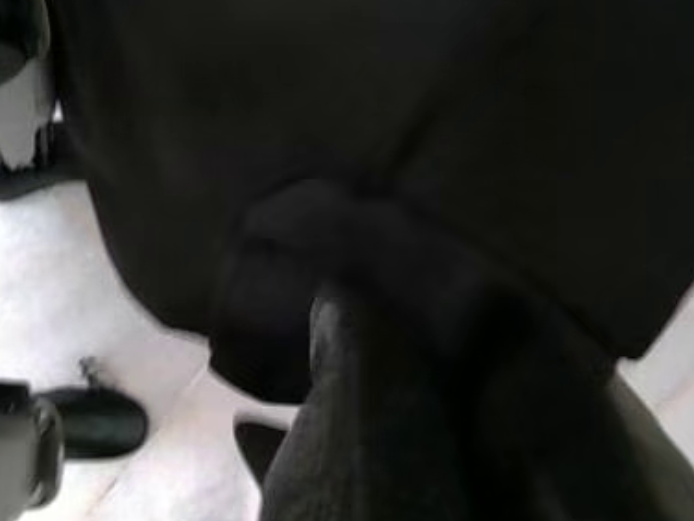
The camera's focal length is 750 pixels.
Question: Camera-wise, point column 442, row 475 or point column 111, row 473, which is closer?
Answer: point column 442, row 475

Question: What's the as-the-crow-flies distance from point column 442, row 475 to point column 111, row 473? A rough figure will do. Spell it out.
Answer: seven hundred thirty-three millimetres

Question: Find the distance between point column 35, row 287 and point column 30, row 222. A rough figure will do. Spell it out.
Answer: sixty-eight millimetres

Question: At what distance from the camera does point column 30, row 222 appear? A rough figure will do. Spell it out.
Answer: seven hundred fifty-five millimetres

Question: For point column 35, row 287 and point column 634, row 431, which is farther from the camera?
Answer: point column 35, row 287

